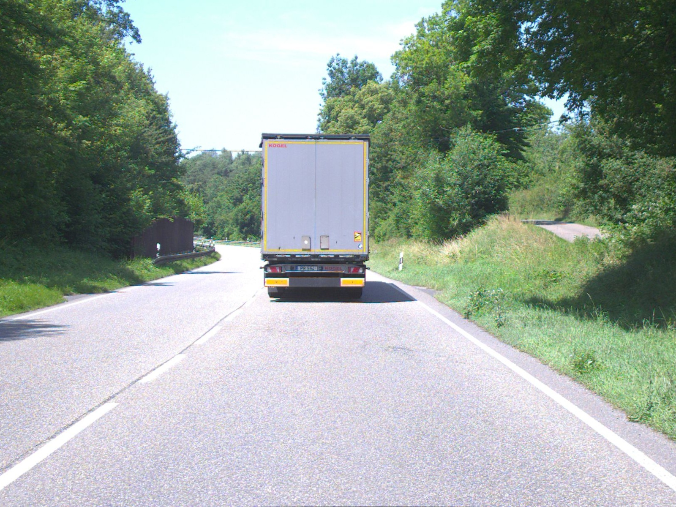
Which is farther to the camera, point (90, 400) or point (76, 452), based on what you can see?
point (90, 400)

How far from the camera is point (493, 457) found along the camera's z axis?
403 inches

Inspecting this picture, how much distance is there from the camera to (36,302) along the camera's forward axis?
3022cm

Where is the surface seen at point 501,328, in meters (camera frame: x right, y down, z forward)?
(2.73, 1.23, 24.04)

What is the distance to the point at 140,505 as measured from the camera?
27.3ft

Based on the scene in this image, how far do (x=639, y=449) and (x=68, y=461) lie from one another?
4095 mm

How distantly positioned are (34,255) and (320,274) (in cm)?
1504

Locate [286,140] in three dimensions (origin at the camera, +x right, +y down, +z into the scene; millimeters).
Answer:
(-1178, -2594, 33382)

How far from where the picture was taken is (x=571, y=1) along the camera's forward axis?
907 inches

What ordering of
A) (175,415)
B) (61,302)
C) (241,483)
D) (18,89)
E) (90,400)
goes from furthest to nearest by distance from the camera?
(18,89) → (61,302) → (90,400) → (175,415) → (241,483)

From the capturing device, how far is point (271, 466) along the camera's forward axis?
32.2 feet

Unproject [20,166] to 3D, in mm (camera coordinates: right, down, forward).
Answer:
(-10565, -2868, 48278)

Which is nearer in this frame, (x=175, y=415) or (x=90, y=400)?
(x=175, y=415)

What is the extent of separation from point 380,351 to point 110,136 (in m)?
44.1

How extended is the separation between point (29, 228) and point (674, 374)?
39.0 meters

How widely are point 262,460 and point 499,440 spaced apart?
2036mm

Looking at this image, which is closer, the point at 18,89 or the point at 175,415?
the point at 175,415

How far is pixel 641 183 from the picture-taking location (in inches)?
1690

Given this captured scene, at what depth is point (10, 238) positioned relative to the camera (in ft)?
152

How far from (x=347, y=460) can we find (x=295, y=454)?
419 millimetres

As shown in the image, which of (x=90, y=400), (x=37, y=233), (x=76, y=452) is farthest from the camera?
(x=37, y=233)

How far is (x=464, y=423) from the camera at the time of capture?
12022 mm

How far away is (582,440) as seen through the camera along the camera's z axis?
435 inches
